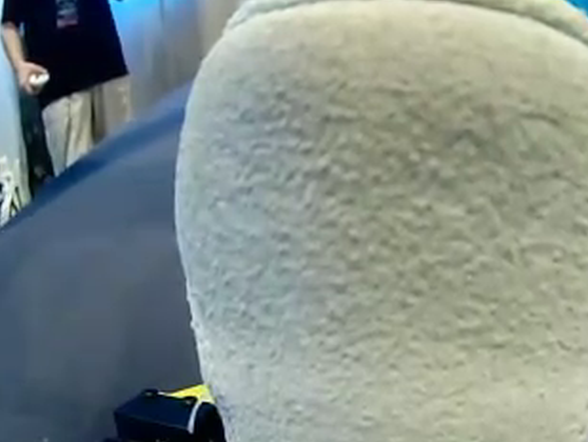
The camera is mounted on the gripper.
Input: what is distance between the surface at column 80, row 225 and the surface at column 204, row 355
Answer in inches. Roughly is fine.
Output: 11
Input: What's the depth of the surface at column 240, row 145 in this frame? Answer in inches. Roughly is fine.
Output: 2
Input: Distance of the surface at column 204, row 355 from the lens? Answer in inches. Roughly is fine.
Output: 3
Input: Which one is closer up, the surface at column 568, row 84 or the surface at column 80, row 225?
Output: surface at column 568, row 84
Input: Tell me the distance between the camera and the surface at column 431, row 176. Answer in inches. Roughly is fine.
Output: 2
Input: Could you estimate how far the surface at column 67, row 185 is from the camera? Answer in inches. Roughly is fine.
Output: 16
